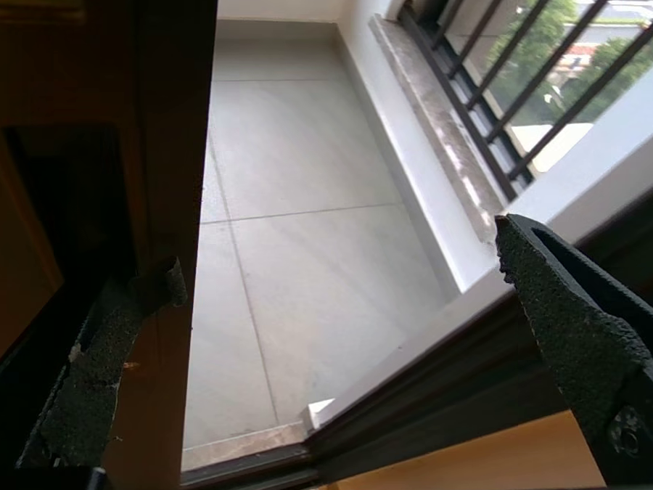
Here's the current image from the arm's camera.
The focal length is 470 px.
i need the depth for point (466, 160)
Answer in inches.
Approximately 55.0 inches.
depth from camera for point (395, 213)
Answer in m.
It's about 1.583 meters away.
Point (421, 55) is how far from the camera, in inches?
Maybe 61.5 inches.
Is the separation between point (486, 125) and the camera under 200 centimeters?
yep
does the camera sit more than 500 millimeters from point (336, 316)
yep
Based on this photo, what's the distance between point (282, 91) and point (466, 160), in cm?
About 70.5 centimeters.
